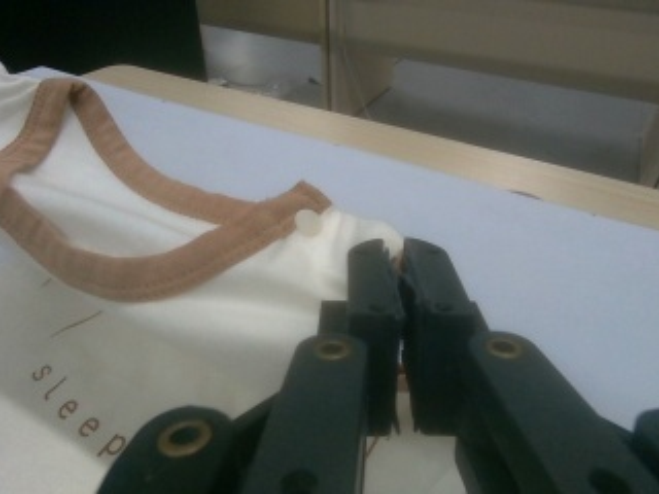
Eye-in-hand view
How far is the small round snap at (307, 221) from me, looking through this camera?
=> Looks like 131 millimetres.
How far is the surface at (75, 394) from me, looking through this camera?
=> Looks like 201 millimetres.
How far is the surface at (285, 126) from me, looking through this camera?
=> Looks like 455 millimetres.
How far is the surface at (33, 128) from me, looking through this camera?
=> Looks like 177 millimetres.
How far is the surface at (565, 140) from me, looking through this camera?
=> Looks like 1789 millimetres.
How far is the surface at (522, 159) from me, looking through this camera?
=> Looks like 395 millimetres.
